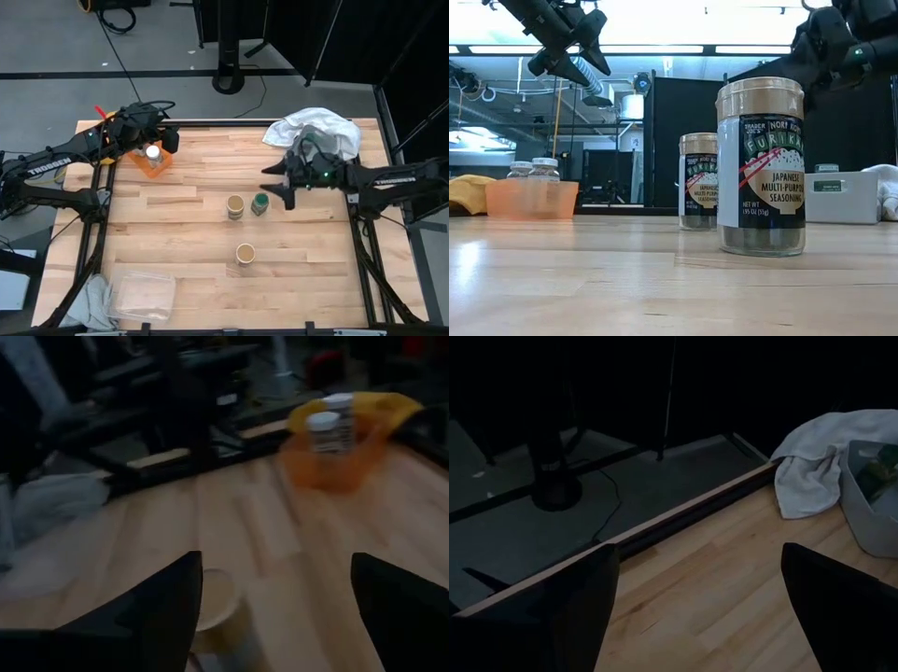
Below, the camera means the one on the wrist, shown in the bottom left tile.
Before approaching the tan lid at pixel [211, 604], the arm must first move 38 mm to the left and 78 mm down.
